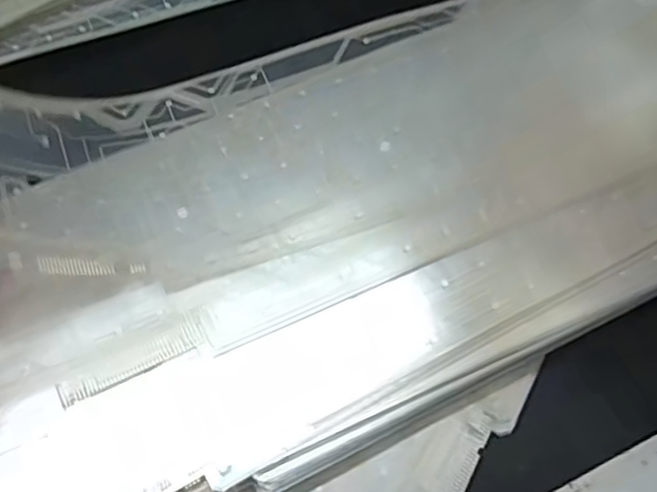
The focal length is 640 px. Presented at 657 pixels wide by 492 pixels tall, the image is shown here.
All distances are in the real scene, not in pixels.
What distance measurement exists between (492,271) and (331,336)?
0.075 m

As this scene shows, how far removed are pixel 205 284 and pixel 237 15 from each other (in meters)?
0.228

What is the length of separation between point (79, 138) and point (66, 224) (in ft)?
0.187

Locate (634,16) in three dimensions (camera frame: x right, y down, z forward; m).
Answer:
(0.155, -0.119, 0.367)

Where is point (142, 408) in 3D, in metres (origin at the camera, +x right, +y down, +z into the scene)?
(-0.074, 0.065, 0.247)

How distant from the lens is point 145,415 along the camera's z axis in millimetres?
246

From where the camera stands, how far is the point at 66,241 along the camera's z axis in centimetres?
24.6

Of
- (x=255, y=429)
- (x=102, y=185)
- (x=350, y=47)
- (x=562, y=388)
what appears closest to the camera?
(x=255, y=429)

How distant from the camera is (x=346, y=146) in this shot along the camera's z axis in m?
0.305

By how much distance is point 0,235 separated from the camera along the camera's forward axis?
0.734 ft

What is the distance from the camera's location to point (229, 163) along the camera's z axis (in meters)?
0.298

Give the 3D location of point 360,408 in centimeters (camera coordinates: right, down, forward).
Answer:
(1.1, 6.4, 25.7)

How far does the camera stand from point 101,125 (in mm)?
299

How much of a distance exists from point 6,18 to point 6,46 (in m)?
0.016

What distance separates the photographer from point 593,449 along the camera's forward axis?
0.297 metres

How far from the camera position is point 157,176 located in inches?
11.33

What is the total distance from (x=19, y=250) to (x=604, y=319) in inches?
9.54

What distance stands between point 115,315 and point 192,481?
75 millimetres

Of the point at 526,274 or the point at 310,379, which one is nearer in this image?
the point at 310,379

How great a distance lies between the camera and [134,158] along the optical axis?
0.957ft

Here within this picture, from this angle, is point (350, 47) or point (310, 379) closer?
point (310, 379)

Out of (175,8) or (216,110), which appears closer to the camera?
(216,110)

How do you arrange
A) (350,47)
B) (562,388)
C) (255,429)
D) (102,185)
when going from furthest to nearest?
(350,47) → (562,388) → (102,185) → (255,429)
